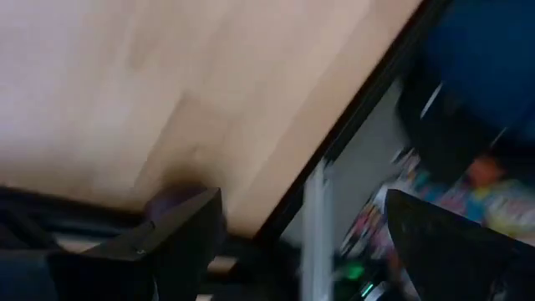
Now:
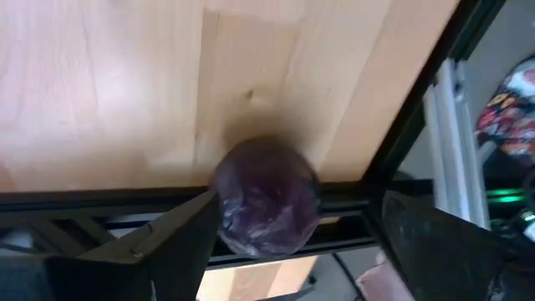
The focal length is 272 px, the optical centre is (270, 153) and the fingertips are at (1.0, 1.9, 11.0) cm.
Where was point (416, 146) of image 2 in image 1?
[295, 219]
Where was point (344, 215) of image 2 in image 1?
[239, 260]
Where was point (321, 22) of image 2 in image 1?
[250, 117]
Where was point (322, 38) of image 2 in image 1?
[248, 127]
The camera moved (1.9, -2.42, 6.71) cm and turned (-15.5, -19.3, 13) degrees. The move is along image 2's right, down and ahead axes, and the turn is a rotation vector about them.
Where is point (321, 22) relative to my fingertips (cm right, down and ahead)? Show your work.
In image 1: (250, 117)
Lens distortion: small, but the parallax is too slight for a reliable depth
Depth by eye ≈ 14.1 cm
Right of the camera = (x − centre x) × depth / focal length = (321 − 270) × 14.1 / 272 = 2.6 cm
Down from the camera = (y − centre y) × depth / focal length = (22 − 153) × 14.1 / 272 = -6.8 cm
Offset = (right, down, depth) − fingertips = (2.6, -6.8, 14.1) − (1.0, 1.9, 11.0) = (1.6, -8.7, 3.1) cm
Is that point where the fingertips would close? no
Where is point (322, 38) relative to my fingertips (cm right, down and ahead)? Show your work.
In image 1: (248, 127)
Lens distortion: small
Corrected for the turn = (248, 127) rotated by (15.5, 19.3, -13) degrees = (328, 42)
Disparity in x = 328 − 322 = 6 px, too small to triangulate
Depth by eye ≈ 14.7 cm
Right of the camera = (x − centre x) × depth / focal length = (322 − 270) × 14.7 / 272 = 2.8 cm
Down from the camera = (y − centre y) × depth / focal length = (38 − 153) × 14.7 / 272 = -6.2 cm
Offset = (right, down, depth) − fingertips = (2.8, -6.2, 14.7) − (1.0, 1.9, 11.0) = (1.8, -8.1, 3.7) cm
Is that point where the fingertips would close? no
